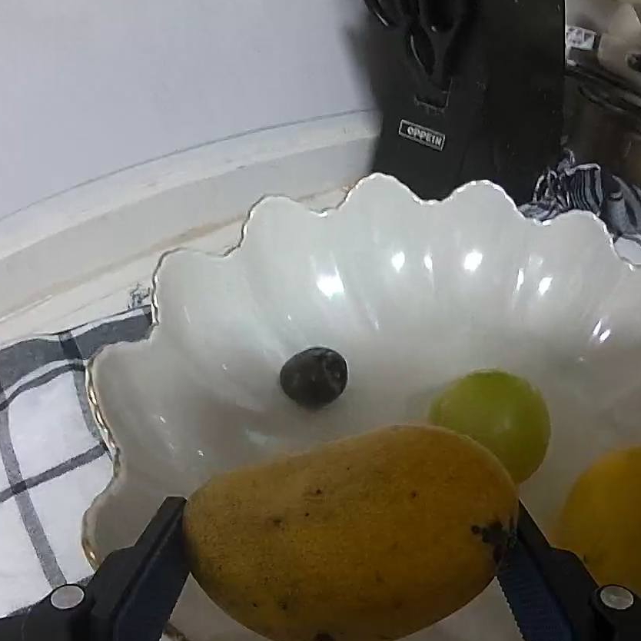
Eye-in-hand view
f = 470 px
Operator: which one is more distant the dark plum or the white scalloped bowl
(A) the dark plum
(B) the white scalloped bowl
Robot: (B) the white scalloped bowl
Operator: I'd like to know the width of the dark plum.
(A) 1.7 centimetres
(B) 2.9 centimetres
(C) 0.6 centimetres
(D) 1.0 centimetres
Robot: (B) 2.9 centimetres
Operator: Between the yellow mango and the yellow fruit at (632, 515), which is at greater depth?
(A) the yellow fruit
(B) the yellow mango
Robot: (A) the yellow fruit
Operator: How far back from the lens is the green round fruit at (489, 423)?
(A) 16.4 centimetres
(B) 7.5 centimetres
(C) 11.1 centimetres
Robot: (A) 16.4 centimetres
